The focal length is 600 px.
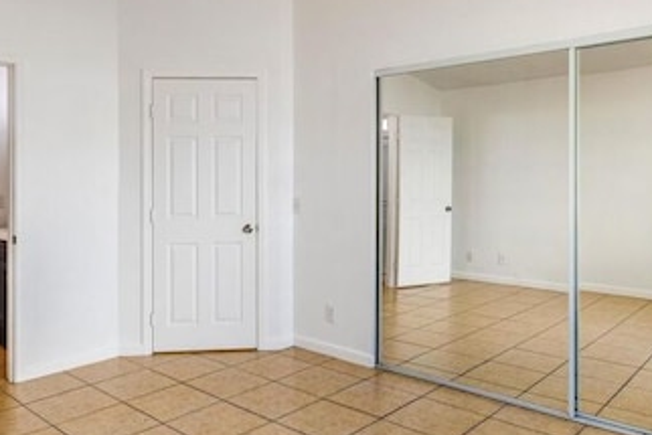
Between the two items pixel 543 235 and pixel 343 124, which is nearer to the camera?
pixel 543 235

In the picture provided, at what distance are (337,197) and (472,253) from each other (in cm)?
99

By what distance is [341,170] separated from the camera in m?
4.23

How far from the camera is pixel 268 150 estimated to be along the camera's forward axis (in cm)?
441

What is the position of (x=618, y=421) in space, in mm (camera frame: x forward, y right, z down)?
(3245, 1478, 1029)

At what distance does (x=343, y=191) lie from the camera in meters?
4.22

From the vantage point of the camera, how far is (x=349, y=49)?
4.12 metres

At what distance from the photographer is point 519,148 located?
3609 millimetres

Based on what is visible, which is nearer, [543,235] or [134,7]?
[543,235]

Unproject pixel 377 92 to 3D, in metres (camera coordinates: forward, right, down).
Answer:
(4.00, 0.34, -0.85)

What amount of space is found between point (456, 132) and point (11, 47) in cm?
292

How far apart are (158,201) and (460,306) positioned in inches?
87.7

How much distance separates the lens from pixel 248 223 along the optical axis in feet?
14.5

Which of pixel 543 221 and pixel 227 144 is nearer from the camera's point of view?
pixel 543 221

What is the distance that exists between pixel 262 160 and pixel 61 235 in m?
1.49

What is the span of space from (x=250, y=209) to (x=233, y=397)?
1.39 metres

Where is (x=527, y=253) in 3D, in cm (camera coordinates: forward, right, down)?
(366, 118, 20)

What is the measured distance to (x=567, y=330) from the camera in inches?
134

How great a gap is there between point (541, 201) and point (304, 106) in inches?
70.7

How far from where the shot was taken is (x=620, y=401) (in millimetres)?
3333

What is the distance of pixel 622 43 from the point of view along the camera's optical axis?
3.01 m
